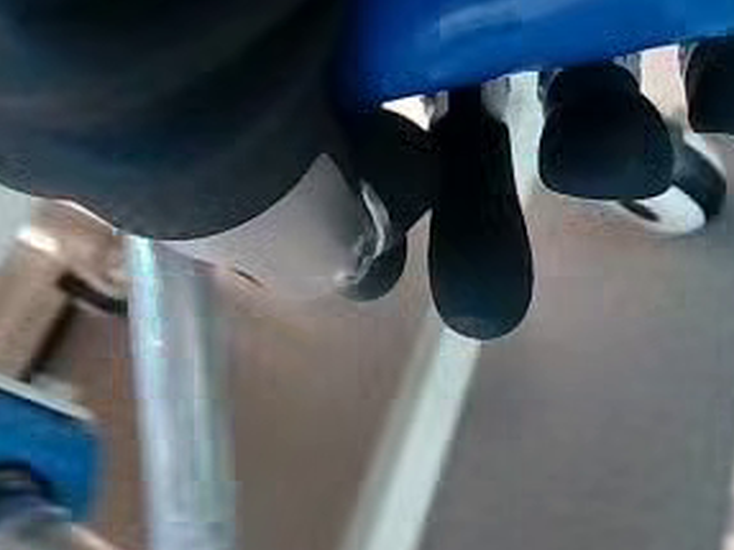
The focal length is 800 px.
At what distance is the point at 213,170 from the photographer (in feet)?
0.27

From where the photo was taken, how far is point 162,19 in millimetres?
64

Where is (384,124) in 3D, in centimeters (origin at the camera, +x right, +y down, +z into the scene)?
(0.3, -2.3, 12.1)

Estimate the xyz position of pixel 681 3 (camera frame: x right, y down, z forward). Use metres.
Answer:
(0.028, -0.024, 0.068)

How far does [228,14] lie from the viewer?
0.07 metres

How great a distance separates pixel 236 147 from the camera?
8.2cm

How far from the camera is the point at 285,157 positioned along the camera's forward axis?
3.53 inches

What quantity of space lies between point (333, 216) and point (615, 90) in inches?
2.31

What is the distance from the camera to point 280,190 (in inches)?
3.68

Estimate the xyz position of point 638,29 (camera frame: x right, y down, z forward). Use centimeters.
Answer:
(2.5, -2.3, 7.2)

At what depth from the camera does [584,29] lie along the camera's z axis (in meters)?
0.07

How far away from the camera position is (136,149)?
77 millimetres

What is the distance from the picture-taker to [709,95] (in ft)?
0.42
